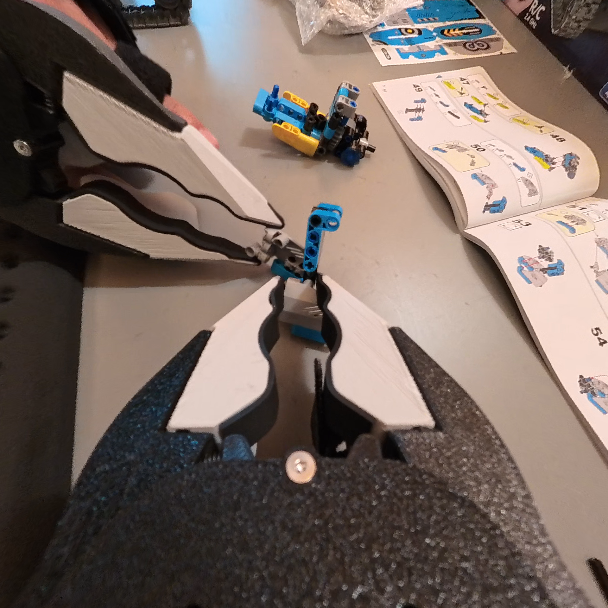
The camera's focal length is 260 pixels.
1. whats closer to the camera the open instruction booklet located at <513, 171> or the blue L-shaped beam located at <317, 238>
The blue L-shaped beam
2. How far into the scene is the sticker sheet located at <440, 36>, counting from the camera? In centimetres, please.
29.8 centimeters
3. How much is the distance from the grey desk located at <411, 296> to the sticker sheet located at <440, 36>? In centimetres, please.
33.9 centimeters
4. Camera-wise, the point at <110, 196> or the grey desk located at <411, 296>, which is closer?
The point at <110, 196>
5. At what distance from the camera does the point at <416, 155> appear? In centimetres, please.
22.4 centimeters
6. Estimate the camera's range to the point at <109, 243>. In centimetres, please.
14.1 centimeters
